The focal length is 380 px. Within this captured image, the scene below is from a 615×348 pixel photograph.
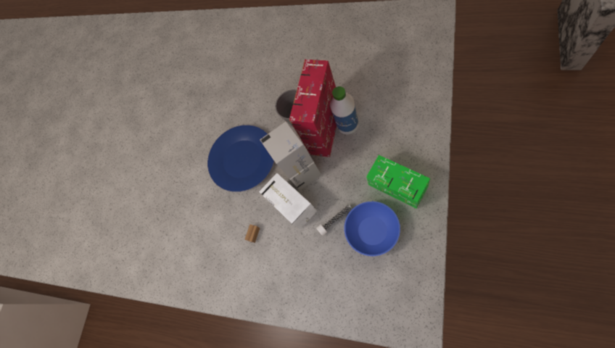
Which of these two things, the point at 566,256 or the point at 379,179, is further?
the point at 566,256

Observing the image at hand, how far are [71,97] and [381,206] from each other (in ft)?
3.641

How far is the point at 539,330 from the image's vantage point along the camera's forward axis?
1.376 m

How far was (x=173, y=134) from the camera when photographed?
1.134 metres

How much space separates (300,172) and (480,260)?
0.986 m

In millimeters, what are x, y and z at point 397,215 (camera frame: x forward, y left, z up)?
(906, -218, -101)

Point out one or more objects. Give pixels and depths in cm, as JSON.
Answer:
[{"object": "box", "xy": [291, 156], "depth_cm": 80.6}, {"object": "bolt", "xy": [338, 215], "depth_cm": 91.8}]

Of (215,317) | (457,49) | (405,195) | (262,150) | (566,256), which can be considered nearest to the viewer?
(405,195)

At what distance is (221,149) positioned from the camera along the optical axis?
106.8cm

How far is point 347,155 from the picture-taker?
38.79 inches

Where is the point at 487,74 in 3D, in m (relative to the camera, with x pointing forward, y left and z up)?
(1.740, -0.835, 0.462)

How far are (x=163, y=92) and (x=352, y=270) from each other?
808mm

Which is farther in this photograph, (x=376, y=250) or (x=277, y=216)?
(x=277, y=216)

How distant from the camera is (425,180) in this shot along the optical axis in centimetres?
84.8

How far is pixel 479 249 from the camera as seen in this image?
1.510m

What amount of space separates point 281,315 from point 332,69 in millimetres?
676

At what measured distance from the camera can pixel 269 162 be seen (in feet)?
3.336

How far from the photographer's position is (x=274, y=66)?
1.132m
